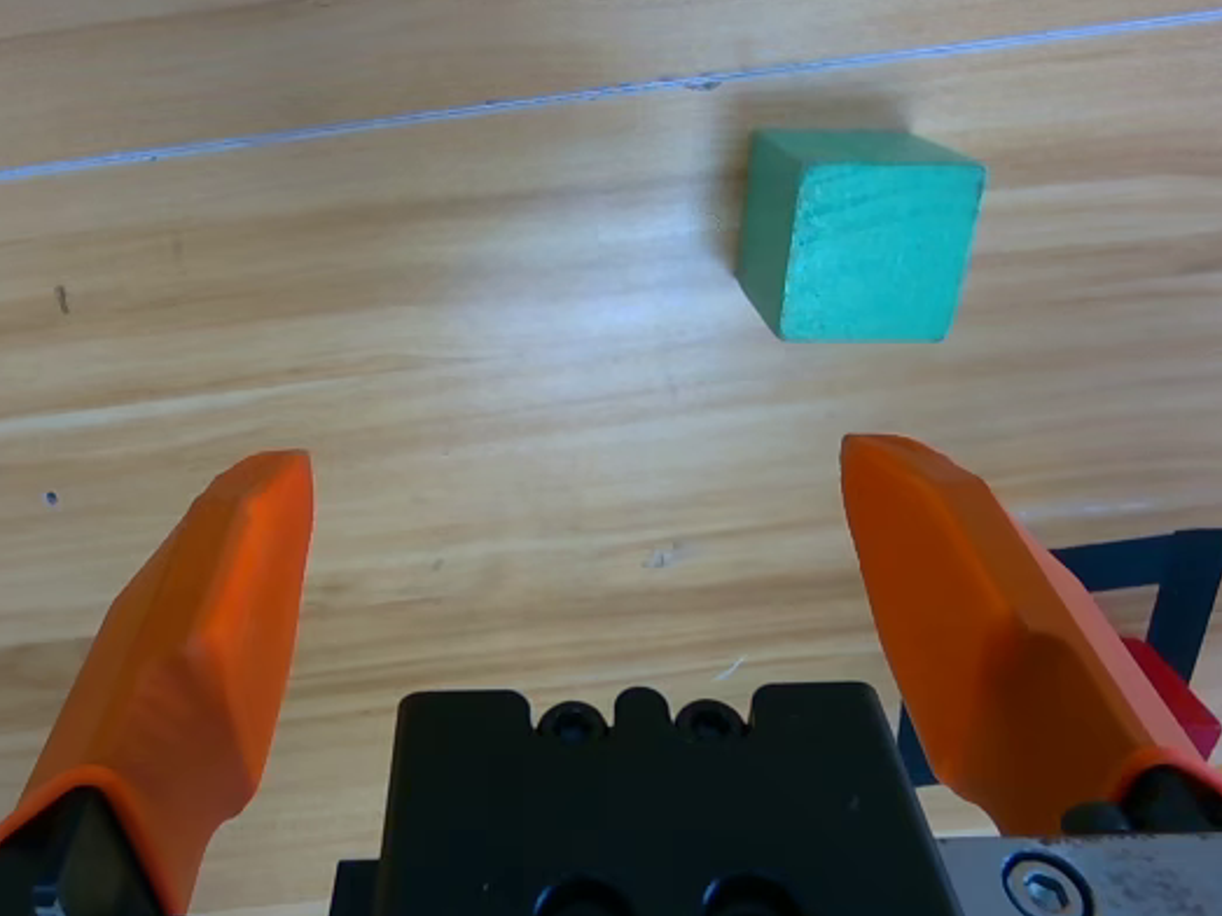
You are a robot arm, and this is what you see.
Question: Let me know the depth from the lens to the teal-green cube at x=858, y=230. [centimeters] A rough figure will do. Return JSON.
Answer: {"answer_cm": 20}

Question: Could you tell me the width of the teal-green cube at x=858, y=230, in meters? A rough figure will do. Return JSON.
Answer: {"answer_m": 0.05}

